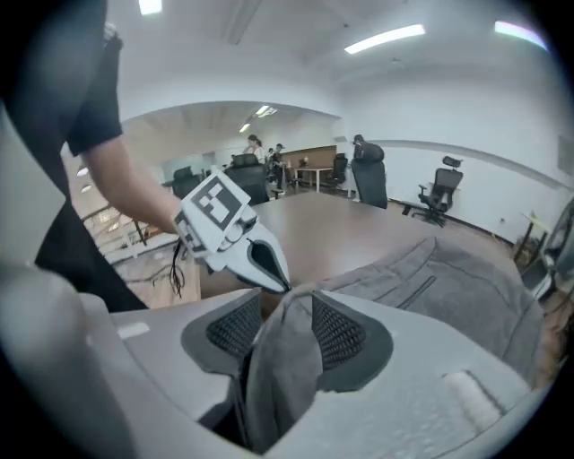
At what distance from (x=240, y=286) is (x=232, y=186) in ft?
0.701

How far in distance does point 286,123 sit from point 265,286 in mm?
5475

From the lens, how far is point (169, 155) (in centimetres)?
323.9

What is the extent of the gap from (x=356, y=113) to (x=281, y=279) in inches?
158.43

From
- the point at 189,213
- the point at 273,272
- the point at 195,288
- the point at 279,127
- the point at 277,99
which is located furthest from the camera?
the point at 279,127

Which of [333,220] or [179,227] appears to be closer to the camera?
[179,227]

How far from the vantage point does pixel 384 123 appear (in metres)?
2.153

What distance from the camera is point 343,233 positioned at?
16.57 inches

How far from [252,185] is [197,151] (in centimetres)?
370.9

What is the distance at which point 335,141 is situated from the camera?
332.3 centimetres

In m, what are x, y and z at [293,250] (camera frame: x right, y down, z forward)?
(0.019, 0.074, 0.370)

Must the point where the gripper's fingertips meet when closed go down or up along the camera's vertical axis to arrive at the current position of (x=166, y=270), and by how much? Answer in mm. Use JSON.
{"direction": "down", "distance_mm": 536}

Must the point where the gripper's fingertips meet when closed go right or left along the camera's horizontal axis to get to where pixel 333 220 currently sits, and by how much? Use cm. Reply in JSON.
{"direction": "right", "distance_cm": 19.0}

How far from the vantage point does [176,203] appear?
207 mm

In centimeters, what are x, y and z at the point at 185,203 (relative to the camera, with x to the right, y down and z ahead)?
(-10.3, -2.0, 11.8)

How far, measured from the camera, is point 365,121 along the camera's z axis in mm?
2474

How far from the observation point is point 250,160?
1590 millimetres

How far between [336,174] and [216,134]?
4117mm

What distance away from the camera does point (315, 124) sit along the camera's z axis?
11.568ft

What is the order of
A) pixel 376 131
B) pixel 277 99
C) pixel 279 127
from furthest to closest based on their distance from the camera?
1. pixel 279 127
2. pixel 376 131
3. pixel 277 99

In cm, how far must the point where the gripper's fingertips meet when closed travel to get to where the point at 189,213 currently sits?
11.2

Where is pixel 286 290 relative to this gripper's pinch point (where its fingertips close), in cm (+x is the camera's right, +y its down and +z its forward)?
(0.7, 5.4, 9.6)

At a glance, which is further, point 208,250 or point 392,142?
point 392,142

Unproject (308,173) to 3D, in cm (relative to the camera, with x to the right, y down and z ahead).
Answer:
(74.2, -169.7, 434.8)

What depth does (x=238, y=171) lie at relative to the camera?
5.219 ft

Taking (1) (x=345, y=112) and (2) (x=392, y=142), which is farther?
(1) (x=345, y=112)

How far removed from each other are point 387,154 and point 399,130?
604 millimetres
